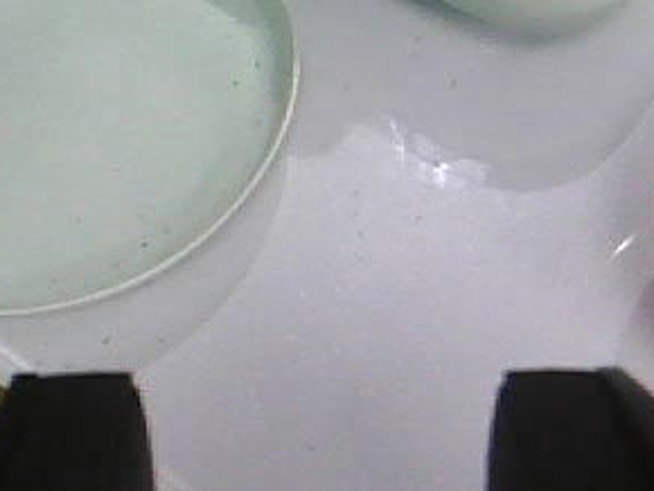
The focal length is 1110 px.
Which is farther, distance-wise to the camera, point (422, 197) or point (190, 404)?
point (422, 197)

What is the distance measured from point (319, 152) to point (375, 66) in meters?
0.04

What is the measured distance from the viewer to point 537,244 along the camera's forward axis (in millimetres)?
376

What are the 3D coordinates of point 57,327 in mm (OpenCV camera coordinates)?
(-87, 26, 361)

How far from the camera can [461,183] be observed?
0.39m

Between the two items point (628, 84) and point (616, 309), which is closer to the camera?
point (616, 309)

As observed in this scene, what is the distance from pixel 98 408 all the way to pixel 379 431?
0.24 m

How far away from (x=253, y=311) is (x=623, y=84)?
15.9 centimetres

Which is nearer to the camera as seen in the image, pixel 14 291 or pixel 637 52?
pixel 14 291

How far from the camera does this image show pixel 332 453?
34.5 centimetres

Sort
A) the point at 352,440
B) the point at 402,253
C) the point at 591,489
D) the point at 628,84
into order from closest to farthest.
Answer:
the point at 591,489
the point at 352,440
the point at 402,253
the point at 628,84

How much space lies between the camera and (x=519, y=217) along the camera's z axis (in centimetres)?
38.0

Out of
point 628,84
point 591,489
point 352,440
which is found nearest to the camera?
point 591,489

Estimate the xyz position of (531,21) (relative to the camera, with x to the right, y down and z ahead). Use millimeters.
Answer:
(69, -76, 373)

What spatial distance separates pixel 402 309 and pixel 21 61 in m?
0.17

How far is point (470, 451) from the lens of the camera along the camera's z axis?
346mm

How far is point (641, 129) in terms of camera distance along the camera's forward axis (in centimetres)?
39.6

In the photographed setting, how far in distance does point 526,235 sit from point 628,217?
0.117 ft

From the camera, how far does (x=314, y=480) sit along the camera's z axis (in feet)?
1.12

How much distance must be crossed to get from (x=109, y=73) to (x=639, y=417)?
1.065 feet

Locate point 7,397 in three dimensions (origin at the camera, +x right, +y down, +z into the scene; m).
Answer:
(-0.032, 0.015, 0.112)

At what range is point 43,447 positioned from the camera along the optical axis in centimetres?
10.3

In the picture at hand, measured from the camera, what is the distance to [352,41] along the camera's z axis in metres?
0.41
